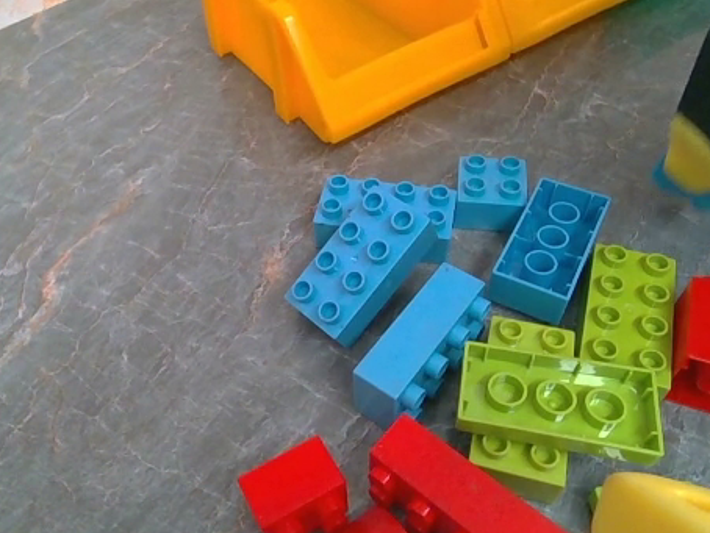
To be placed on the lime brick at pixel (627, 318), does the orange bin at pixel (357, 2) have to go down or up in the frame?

down

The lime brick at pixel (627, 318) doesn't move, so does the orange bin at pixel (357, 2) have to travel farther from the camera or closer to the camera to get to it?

closer

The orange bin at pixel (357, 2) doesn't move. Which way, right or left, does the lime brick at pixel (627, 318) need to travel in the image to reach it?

left

